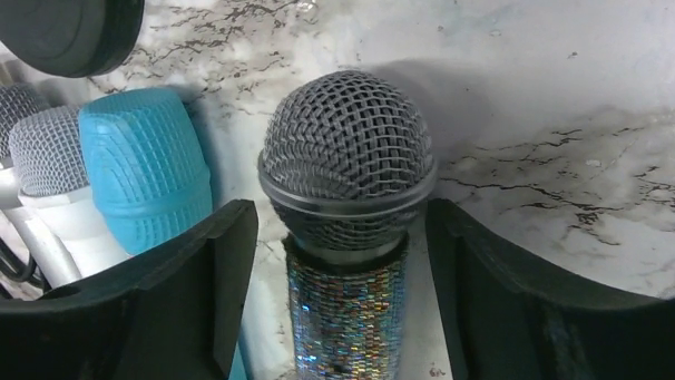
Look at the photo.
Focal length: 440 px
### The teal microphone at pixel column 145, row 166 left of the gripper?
yes

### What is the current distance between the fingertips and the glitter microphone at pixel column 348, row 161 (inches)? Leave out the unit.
1.5

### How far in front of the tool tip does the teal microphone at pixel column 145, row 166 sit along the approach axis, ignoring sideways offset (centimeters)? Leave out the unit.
1.8

